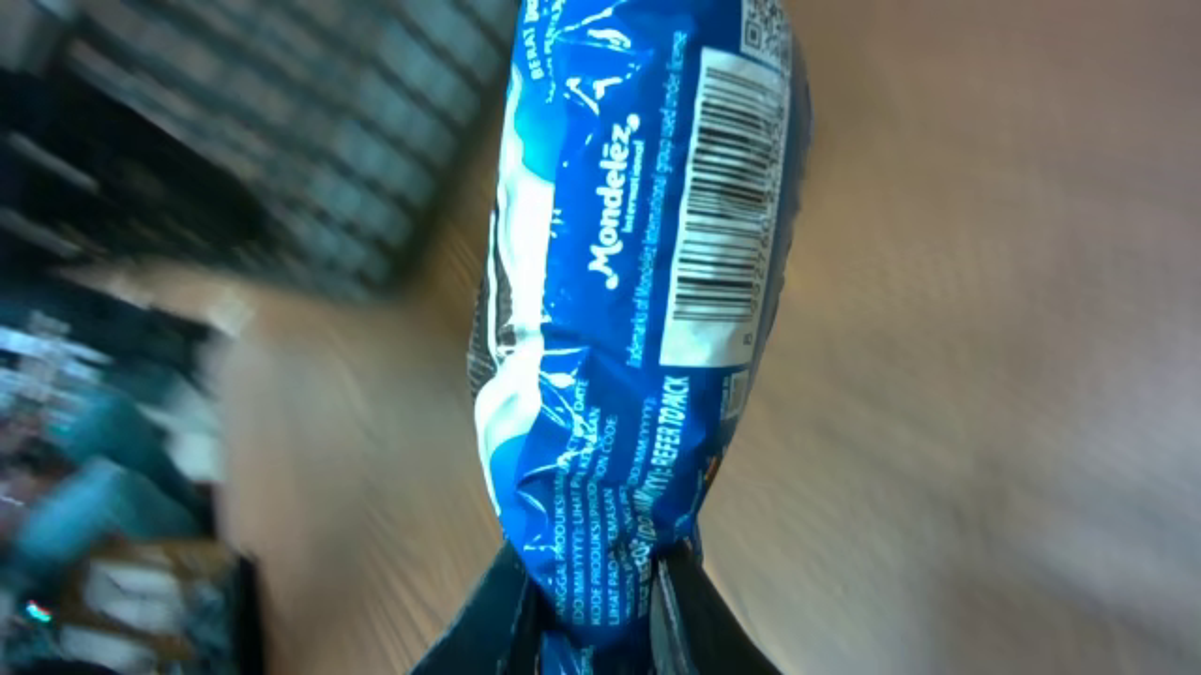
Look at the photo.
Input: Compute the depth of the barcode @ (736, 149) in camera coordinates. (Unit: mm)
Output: The camera is 71 mm from the barcode @ (736, 149).
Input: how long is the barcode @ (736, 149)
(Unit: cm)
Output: Probably 3.6 cm.
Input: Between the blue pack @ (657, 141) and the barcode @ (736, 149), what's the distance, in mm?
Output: Around 10 mm.
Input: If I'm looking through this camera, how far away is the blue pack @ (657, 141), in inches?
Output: 2.7 in, roughly.
